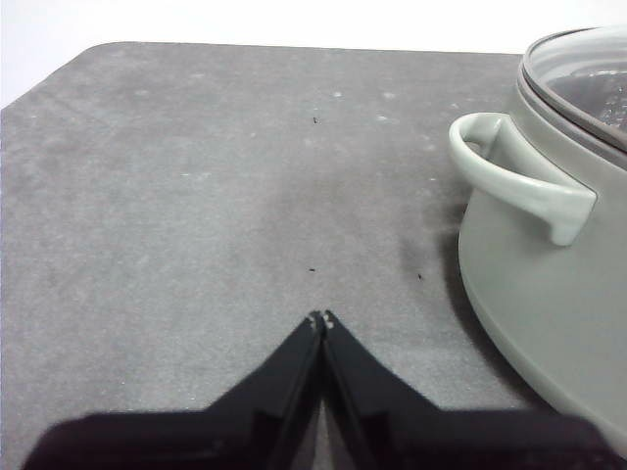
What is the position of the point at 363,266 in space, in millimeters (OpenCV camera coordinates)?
(30, 22, 307)

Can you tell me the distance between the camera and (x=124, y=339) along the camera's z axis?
0.25 metres

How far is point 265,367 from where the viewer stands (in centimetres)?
9.5

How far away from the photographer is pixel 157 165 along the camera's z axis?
0.41 m

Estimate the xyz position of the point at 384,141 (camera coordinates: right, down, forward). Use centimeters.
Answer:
(6.6, -9.7, 46.0)

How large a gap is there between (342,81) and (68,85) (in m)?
0.34

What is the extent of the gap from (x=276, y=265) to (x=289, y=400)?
0.742 feet

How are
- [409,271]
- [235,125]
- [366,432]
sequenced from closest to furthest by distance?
[366,432] → [409,271] → [235,125]

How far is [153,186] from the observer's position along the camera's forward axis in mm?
378

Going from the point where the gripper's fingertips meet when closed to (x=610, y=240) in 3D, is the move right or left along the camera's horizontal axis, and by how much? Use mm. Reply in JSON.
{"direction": "right", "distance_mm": 104}

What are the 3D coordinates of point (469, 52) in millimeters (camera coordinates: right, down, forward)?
(240, -296, 722)

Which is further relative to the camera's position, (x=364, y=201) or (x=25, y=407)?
(x=364, y=201)

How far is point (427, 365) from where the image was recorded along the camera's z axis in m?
0.24

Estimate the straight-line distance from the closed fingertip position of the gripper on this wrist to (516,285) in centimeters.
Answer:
11.8

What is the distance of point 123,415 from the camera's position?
2.24 inches

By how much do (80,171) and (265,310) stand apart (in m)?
0.24

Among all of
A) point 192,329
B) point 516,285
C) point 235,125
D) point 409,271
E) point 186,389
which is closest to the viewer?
point 516,285

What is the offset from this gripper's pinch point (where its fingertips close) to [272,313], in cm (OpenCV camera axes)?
(-2.9, 2.1, 13.9)

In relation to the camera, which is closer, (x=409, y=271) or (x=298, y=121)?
(x=409, y=271)

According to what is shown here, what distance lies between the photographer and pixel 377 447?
0.06 meters

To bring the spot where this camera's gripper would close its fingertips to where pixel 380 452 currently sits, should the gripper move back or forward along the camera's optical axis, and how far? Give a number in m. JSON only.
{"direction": "back", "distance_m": 0.072}

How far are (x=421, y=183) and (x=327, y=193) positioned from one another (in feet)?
0.28

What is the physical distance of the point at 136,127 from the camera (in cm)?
46.7

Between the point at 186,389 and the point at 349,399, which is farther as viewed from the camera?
the point at 186,389

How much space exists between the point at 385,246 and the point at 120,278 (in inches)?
7.19

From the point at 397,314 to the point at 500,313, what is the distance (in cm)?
6.7

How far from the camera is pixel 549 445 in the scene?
0.05 m
